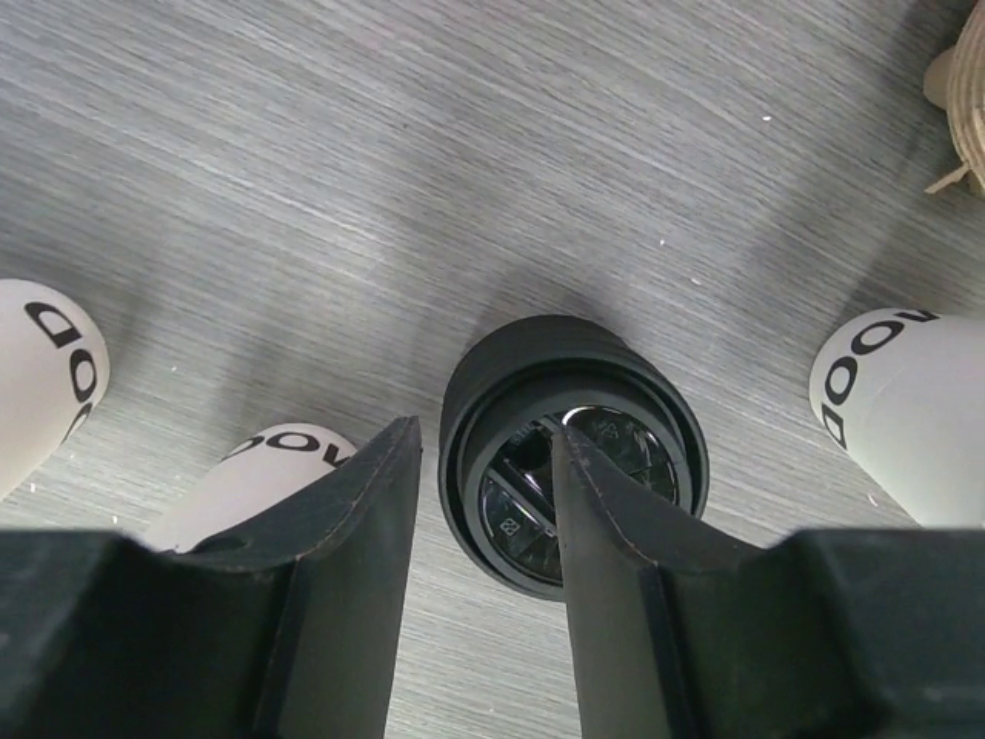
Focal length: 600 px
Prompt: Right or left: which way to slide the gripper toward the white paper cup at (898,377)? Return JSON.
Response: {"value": "right"}

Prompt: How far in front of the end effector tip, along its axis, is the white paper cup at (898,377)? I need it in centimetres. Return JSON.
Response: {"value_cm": 5}

